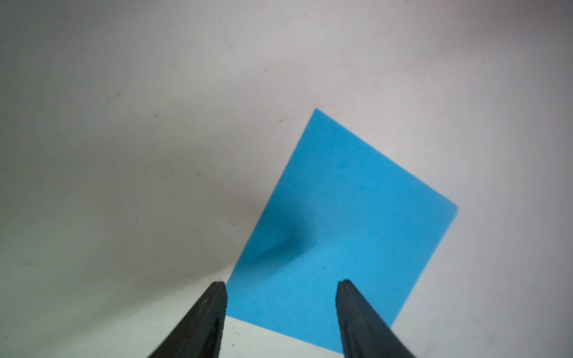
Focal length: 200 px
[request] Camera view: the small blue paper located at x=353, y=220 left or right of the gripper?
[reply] Right
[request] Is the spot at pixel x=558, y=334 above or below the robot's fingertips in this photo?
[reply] Below
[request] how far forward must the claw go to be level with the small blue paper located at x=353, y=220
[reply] 1.2 in
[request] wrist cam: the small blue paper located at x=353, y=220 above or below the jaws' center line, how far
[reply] 0.5 in up
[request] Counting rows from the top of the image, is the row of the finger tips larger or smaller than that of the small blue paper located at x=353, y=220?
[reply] Larger
